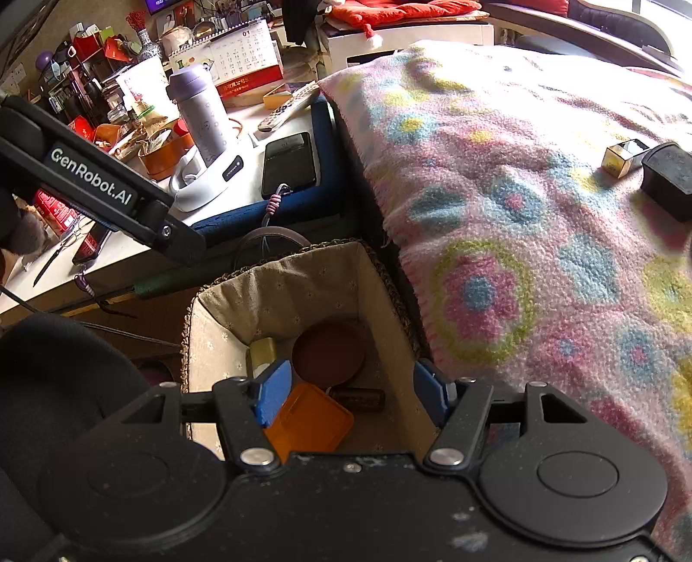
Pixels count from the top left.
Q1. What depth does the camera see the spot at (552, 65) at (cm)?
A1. approximately 41.5 centimeters

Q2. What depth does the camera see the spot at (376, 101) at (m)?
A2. approximately 0.361 meters

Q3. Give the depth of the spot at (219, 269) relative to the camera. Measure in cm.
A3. approximately 41.8 centimeters

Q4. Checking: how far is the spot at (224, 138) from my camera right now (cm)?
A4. approximately 41.0 centimeters

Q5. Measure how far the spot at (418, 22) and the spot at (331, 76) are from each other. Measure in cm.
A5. approximately 30.5 centimeters

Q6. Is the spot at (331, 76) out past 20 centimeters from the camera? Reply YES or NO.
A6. YES

